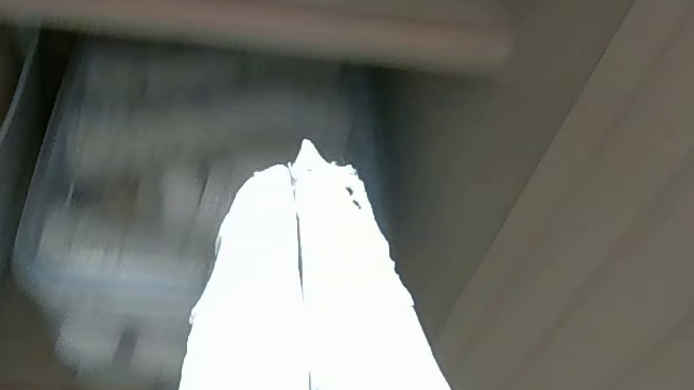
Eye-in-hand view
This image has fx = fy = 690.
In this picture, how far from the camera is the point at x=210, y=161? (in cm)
61.9
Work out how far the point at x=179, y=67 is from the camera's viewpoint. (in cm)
70.1
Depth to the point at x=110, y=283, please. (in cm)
50.8
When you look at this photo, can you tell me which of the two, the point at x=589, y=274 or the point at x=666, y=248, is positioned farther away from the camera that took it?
point at x=589, y=274
